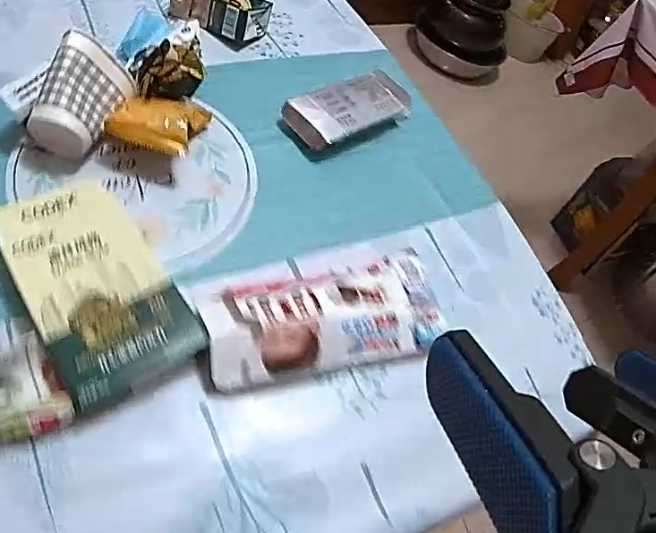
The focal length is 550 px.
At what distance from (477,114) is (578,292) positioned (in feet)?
2.143

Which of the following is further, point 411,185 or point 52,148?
point 411,185

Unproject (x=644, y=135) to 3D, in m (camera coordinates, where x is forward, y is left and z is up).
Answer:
(1.979, -1.352, 0.466)

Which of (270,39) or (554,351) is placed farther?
(270,39)

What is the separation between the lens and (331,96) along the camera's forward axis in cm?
48.5

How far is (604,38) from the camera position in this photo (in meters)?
0.952

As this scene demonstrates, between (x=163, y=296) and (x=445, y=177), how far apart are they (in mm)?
290

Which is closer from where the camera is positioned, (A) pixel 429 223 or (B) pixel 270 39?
(A) pixel 429 223

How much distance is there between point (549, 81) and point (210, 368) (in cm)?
201.8

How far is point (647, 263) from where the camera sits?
1344 mm

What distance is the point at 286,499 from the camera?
316 millimetres

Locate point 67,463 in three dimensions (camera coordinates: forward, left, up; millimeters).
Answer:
(286, 145, -123)

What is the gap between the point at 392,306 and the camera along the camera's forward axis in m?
0.380

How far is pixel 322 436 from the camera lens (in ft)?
1.126

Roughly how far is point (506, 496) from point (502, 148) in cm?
166.8

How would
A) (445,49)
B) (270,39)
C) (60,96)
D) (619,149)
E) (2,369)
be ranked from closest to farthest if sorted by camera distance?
(2,369) < (60,96) < (270,39) < (445,49) < (619,149)

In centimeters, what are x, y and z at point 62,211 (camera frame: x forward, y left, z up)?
(33.9, 17.8, 3.4)

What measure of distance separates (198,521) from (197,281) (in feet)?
0.542

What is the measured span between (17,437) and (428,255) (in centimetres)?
32.9

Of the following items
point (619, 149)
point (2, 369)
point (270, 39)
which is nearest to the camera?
point (2, 369)

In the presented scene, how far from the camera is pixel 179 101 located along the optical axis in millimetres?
444

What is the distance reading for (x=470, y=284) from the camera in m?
0.441

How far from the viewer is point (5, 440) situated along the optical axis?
278 millimetres
